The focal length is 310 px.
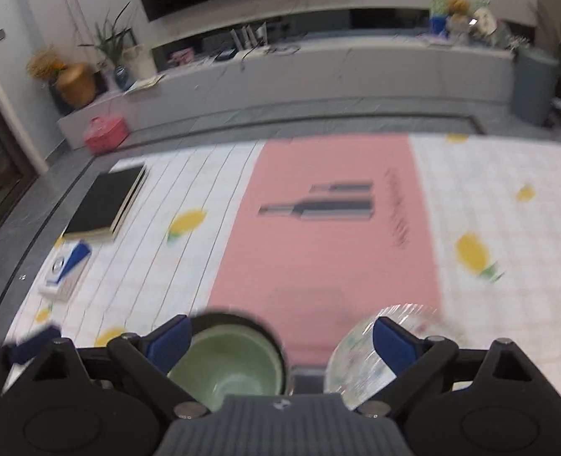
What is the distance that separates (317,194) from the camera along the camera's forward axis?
1.588 feet

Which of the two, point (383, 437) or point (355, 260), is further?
point (355, 260)

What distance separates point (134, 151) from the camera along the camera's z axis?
1.69 metres

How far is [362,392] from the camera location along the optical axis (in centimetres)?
26.3

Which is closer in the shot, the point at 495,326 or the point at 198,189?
the point at 495,326

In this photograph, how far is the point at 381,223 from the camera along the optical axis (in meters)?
0.42

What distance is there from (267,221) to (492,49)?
5.534ft

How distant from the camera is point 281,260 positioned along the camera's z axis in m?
0.41

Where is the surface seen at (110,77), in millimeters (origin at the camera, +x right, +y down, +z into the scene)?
(-1198, -1080, 1797)

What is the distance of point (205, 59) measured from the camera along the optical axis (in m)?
1.68

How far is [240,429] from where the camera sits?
0.05 metres

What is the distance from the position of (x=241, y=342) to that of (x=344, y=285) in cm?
15.9

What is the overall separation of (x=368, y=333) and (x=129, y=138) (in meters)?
2.04

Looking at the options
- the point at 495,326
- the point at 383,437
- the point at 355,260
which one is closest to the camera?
the point at 383,437

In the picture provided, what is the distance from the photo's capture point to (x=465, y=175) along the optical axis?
45.5 centimetres

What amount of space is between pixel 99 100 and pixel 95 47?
407 mm

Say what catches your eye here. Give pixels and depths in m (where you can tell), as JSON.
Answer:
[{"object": "blue-and-white box", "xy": [65, 271], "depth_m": 0.448}, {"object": "dark bowl", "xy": [242, 317], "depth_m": 0.257}, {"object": "pink mat", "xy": [330, 256], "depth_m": 0.400}, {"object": "lemon-print tablecloth", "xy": [497, 197], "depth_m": 0.409}, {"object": "black book", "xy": [104, 206], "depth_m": 0.563}, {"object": "glass plate", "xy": [354, 352]}]

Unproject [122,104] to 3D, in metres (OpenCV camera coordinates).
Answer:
(-1.031, -0.820, 1.758)
